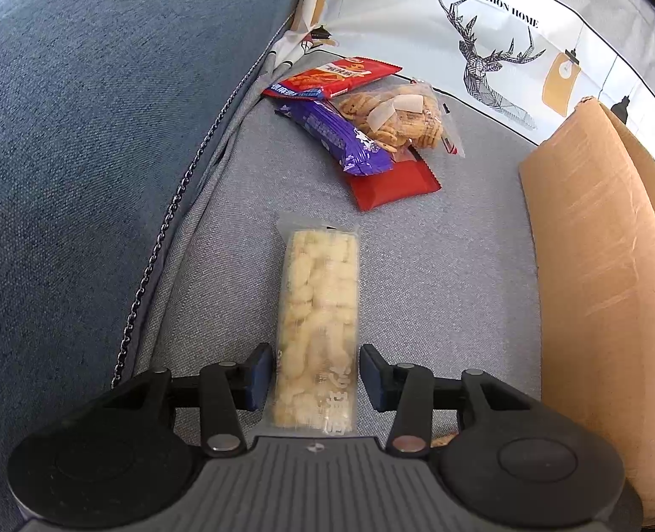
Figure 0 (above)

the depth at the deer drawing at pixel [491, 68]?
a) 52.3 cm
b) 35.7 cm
b) 35.7 cm
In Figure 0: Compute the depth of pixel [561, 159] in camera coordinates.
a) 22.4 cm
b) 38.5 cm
a) 22.4 cm
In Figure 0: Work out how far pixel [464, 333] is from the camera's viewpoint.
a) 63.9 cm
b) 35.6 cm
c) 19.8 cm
c) 19.8 cm
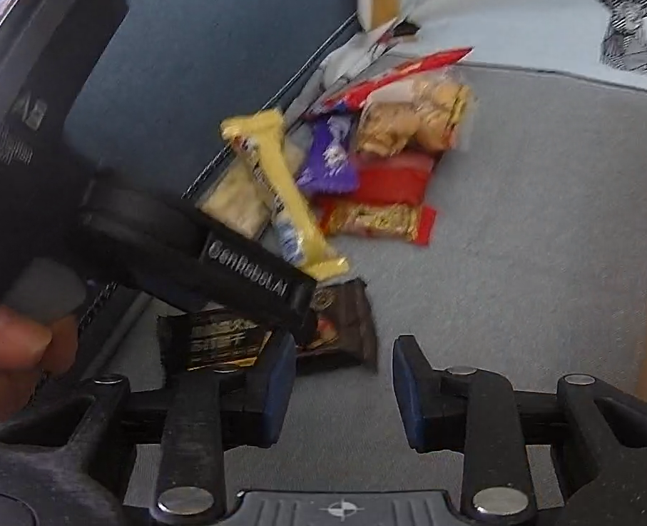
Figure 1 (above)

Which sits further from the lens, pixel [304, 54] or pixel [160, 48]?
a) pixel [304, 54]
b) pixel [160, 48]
a) pixel [304, 54]
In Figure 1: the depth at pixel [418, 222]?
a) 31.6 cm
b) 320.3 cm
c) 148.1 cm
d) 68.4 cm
a) 31.6 cm
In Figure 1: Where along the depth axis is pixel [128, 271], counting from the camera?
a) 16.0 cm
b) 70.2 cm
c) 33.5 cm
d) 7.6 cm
a) 16.0 cm
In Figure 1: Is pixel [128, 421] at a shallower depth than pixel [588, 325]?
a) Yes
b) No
a) Yes
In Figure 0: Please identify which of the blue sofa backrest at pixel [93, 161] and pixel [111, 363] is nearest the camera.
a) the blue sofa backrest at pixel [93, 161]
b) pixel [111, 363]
a) the blue sofa backrest at pixel [93, 161]
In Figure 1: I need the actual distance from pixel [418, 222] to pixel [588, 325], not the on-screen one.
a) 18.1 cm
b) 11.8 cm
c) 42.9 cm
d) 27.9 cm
b) 11.8 cm
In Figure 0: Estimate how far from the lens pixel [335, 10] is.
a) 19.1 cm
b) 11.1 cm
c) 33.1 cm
c) 33.1 cm
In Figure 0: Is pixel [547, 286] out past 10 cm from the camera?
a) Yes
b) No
a) Yes
